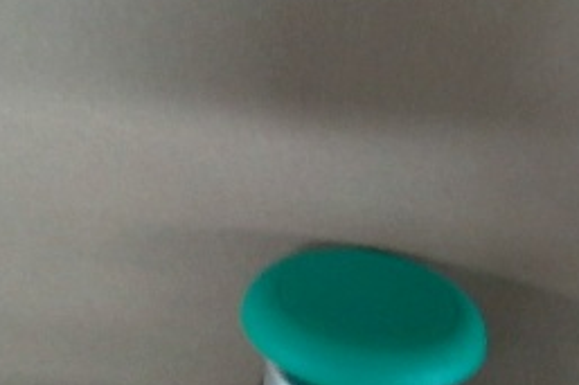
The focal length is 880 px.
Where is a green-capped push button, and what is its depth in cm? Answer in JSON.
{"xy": [366, 329], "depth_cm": 13.2}
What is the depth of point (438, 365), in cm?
13.0
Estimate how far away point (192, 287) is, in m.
0.161
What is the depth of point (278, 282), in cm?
14.1
